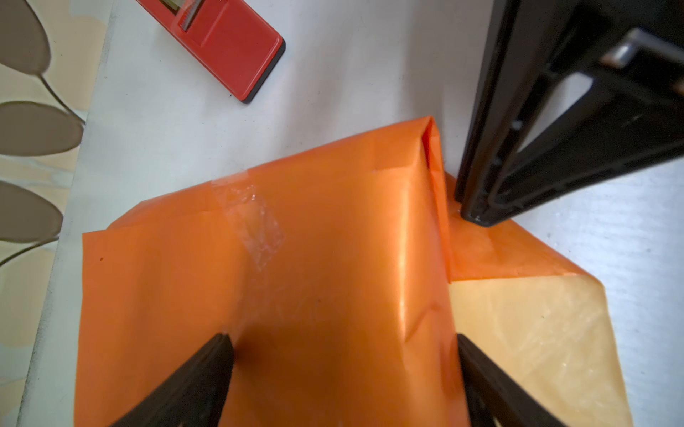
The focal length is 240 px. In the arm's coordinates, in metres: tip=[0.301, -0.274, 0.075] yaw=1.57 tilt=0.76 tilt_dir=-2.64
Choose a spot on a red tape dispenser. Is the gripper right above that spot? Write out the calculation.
Red tape dispenser: pixel (224, 33)
Where the gripper would land: (338, 351)
Gap right in the picture: about -0.092 m
Gap up in the picture: about 0.185 m
Picture right, in the arm's axes = (cos(yaw), sin(yaw)) = (cos(1.57), sin(1.57)) = (0.001, 1.000)
Picture up, in the arm's axes = (-sin(yaw), cos(yaw)) = (-1.000, 0.001)
Move = gap right * picture right + gap up * picture up = -0.092 * (0.001, 1.000) + 0.185 * (-1.000, 0.001) = (-0.185, -0.092) m
Target = tip + move = (0.301, -0.274) + (-0.185, -0.092) = (0.116, -0.366) m
Length of the move = sqrt((-0.185)^2 + (-0.092)^2) = 0.207 m
Lined up (within 0.02 m)? 0.207 >= 0.02, so no
